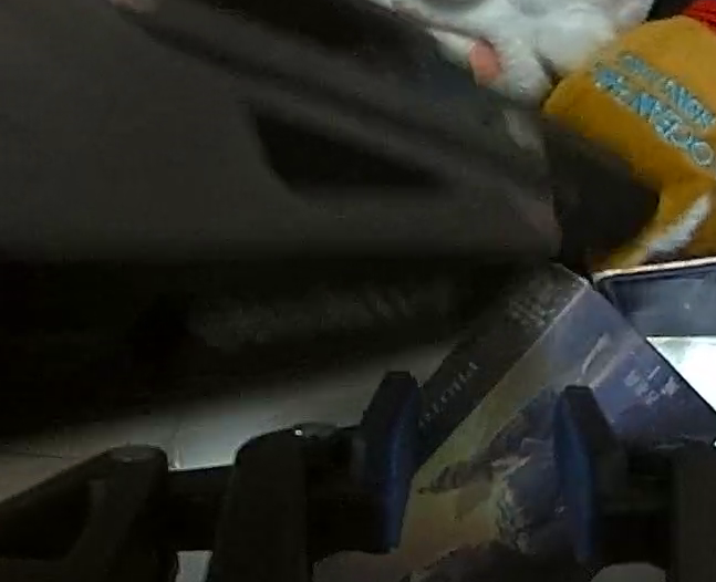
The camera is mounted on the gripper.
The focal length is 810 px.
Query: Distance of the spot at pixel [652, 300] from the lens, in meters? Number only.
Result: 0.154
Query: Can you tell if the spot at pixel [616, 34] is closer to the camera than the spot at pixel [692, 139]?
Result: Nope.
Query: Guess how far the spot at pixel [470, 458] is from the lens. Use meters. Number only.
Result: 0.122
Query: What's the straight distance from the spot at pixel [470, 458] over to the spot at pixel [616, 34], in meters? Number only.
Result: 0.104
